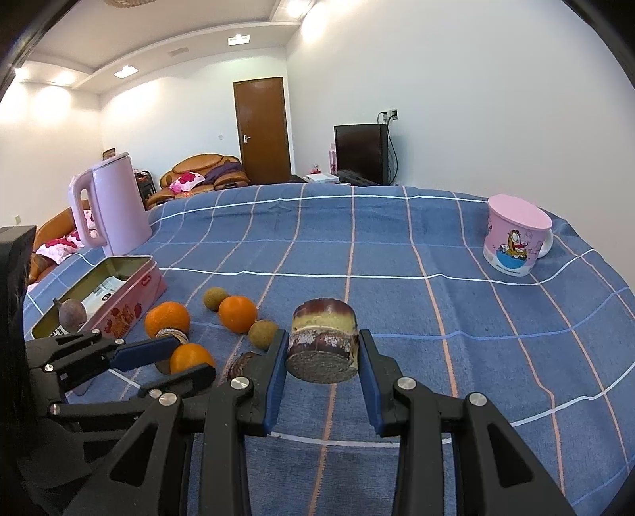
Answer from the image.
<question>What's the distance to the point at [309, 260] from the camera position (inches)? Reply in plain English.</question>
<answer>Measured from the camera, the point at [309, 260] is 12.4 inches away.</answer>
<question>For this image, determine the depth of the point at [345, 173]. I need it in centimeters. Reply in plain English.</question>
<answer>From the viewpoint of this photo, the point at [345, 173] is 197.8 centimeters away.</answer>
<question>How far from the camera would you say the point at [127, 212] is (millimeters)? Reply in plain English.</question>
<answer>The range from the camera to the point at [127, 212] is 386 millimeters.</answer>
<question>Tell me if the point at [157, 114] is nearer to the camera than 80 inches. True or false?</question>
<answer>false</answer>
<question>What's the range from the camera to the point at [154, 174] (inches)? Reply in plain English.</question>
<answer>Looking through the camera, the point at [154, 174] is about 127.4 inches away.</answer>
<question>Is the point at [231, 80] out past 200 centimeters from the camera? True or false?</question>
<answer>true</answer>
